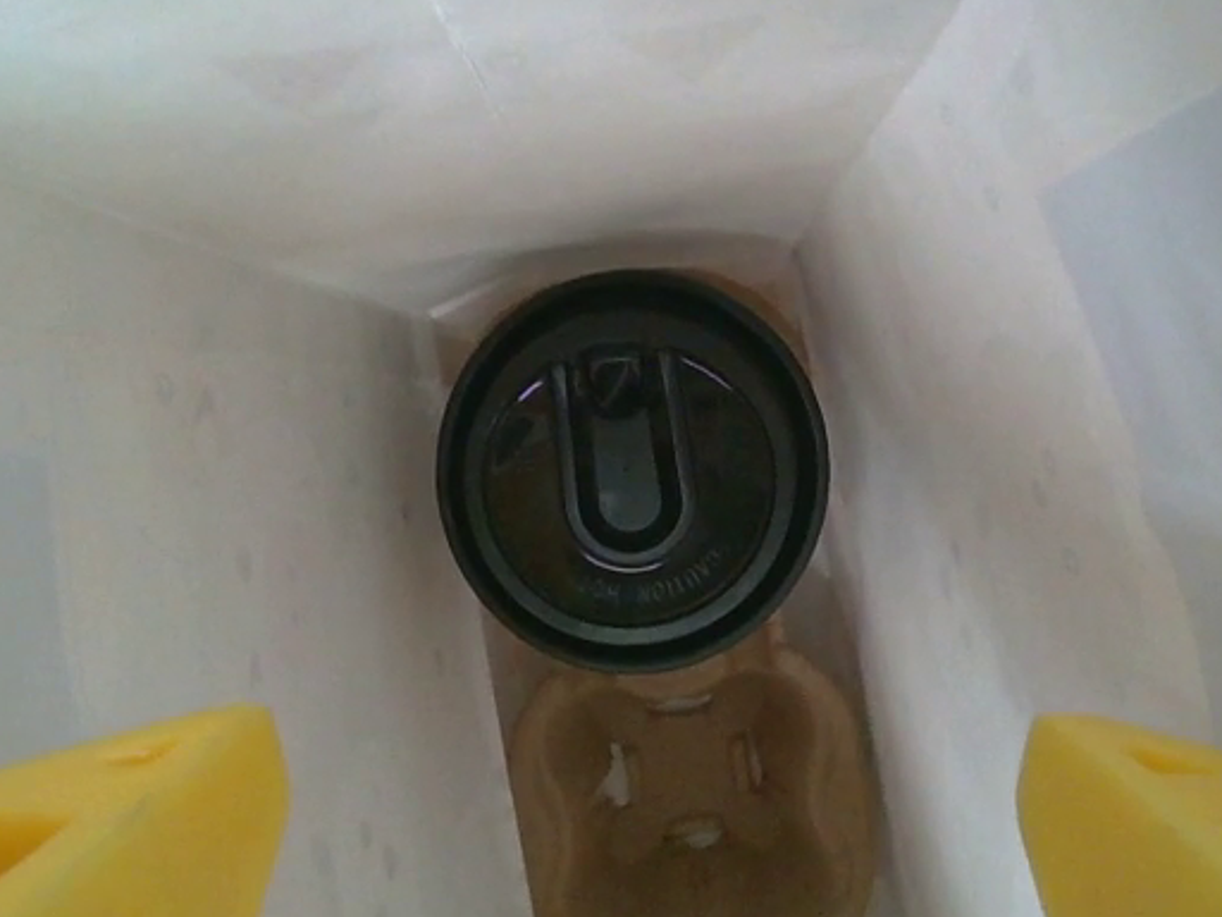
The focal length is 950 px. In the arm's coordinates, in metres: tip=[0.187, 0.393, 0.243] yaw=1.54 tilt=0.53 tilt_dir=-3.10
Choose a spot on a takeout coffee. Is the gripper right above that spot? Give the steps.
Takeout coffee: at (633, 466)
Going straight down, the gripper lands at: (675, 600)
Gap right in the image ~ -0.008 m
Gap up in the image ~ 0.029 m
Image right, in the arm's axes = (cos(yaw), sin(yaw)) = (cos(1.54), sin(1.54)) = (0.031, 1.000)
Image up, in the arm's axes = (-sin(yaw), cos(yaw)) = (-1.000, 0.031)
Move = gap right * image right + gap up * image up = -0.008 * (0.031, 1.000) + 0.029 * (-1.000, 0.031) = (-0.029, -0.007) m
Goal = tip + move = (0.187, 0.393) + (-0.029, -0.007) = (0.158, 0.386) m
Length of the move = sqrt((-0.029)**2 + (-0.007)**2) = 0.030 m
Lined up (within 0.02 m)? 0.030 >= 0.02, so no
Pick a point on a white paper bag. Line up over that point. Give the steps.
White paper bag: at (170, 411)
Going straight down, the gripper lands at: (675, 600)
Gap right in the image ~ -0.070 m
Gap up in the image ~ 0.037 m
Image right, in the arm's axes = (cos(yaw), sin(yaw)) = (cos(1.54), sin(1.54)) = (0.031, 1.000)
Image up, in the arm's axes = (-sin(yaw), cos(yaw)) = (-1.000, 0.031)
Move = gap right * image right + gap up * image up = -0.070 * (0.031, 1.000) + 0.037 * (-1.000, 0.031) = (-0.039, -0.069) m
Goal = tip + move = (0.187, 0.393) + (-0.039, -0.069) = (0.148, 0.324) m
Length of the move = sqrt((-0.039)**2 + (-0.069)**2) = 0.079 m
Already lined up (within 0.02 m)? 0.079 >= 0.02, so no
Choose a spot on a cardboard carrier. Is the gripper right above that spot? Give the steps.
Cardboard carrier: at (695, 817)
Going straight down, the gripper lands at: (675, 600)
Gap right in the image ~ 0.004 m
Gap up in the image ~ -0.090 m
Image right, in the arm's axes = (cos(yaw), sin(yaw)) = (cos(1.54), sin(1.54)) = (0.031, 1.000)
Image up, in the arm's axes = (-sin(yaw), cos(yaw)) = (-1.000, 0.031)
Move = gap right * image right + gap up * image up = 0.004 * (0.031, 1.000) + (-0.090) * (-1.000, 0.031) = (0.090, 0.001) m
Goal = tip + move = (0.187, 0.393) + (0.090, 0.001) = (0.277, 0.394) m
Length of the move = sqrt(0.090**2 + 0.001**2) = 0.090 m
Lined up (within 0.02 m)? 0.090 >= 0.02, so no
